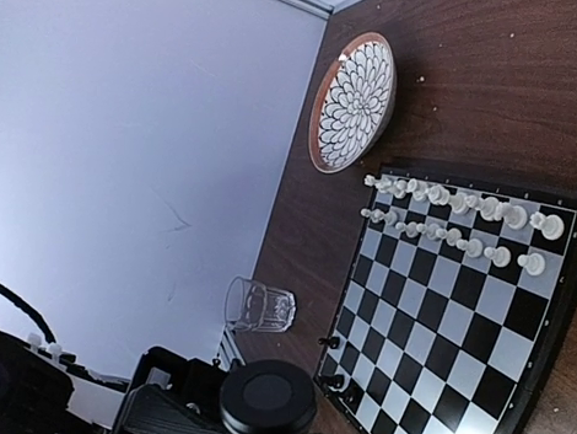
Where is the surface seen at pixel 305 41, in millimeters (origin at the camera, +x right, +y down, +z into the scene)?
(37, -370, 829)

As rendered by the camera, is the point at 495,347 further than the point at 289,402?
Yes

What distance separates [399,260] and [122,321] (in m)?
0.633

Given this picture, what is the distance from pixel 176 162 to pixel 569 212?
2.273 feet

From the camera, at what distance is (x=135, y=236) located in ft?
2.593

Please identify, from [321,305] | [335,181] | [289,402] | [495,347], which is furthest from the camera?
[335,181]

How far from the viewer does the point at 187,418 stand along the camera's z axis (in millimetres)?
125

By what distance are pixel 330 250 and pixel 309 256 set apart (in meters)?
0.061

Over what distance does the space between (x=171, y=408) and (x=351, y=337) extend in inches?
13.72

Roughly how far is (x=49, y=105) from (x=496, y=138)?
73.6cm

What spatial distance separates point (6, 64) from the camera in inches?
24.86

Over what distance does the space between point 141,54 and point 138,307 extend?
0.512m

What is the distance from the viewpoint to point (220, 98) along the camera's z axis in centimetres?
79.6

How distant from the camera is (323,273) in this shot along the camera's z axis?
0.580 meters

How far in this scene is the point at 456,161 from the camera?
1.281ft

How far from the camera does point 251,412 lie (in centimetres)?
7.3

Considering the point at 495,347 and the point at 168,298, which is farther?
the point at 168,298

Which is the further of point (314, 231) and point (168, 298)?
point (168, 298)

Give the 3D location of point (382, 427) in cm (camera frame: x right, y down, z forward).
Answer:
(9.4, 20.3, 36.4)

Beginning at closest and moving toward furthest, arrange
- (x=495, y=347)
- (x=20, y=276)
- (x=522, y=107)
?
(x=495, y=347) < (x=522, y=107) < (x=20, y=276)

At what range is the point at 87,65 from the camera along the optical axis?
0.693 metres

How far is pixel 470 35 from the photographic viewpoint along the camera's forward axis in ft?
1.303

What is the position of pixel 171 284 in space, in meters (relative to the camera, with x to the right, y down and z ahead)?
(-0.243, 0.140, 0.835)
